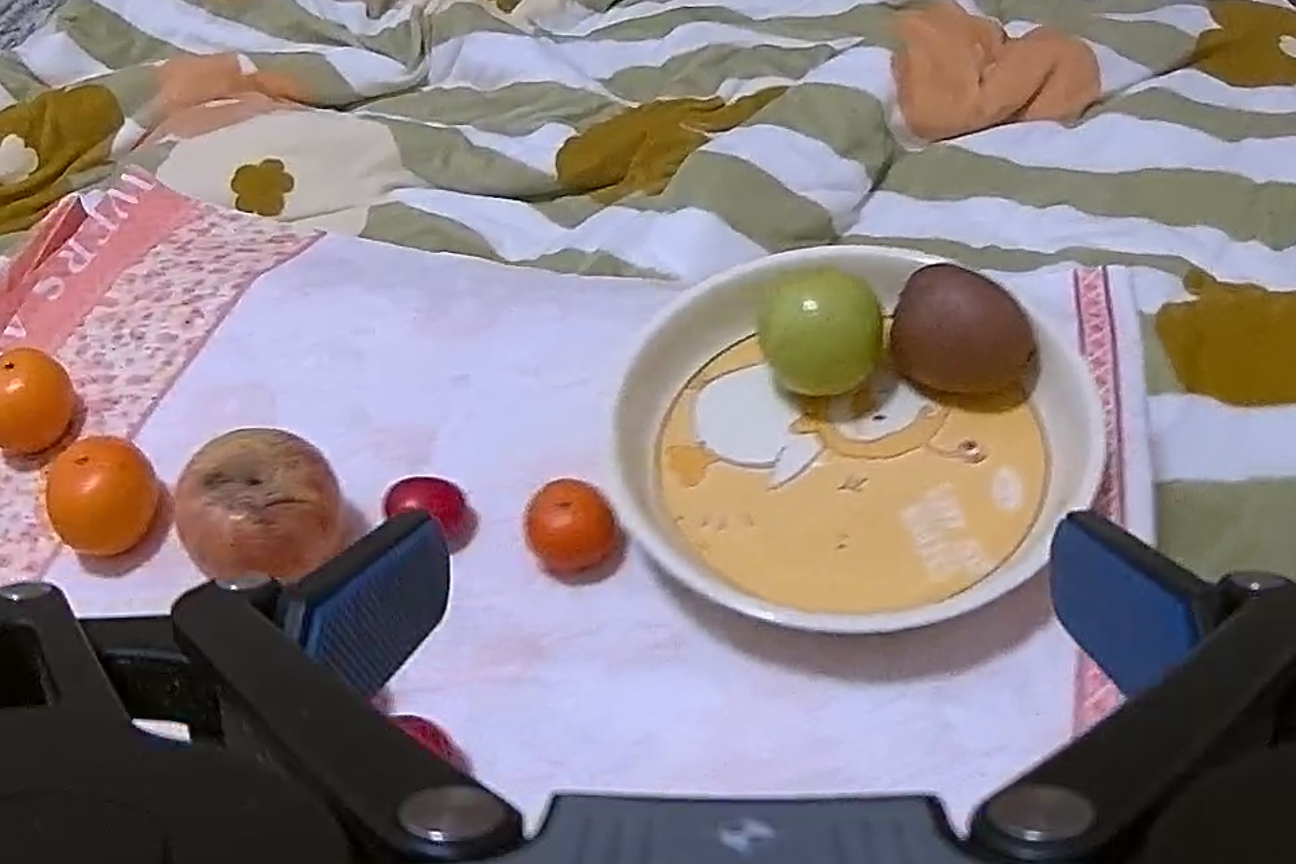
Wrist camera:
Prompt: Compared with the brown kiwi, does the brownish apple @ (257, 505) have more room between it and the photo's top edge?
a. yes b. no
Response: a.

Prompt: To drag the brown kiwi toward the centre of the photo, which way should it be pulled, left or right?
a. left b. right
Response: a.

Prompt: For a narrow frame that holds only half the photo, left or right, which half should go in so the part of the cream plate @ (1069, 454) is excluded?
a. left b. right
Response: a.

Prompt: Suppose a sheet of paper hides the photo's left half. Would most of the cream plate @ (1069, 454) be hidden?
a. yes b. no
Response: b.

